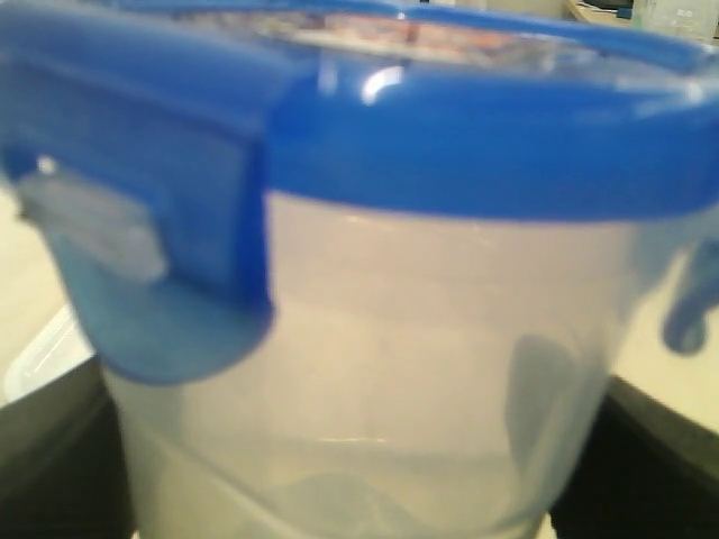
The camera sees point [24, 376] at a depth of 27.4 centimeters.
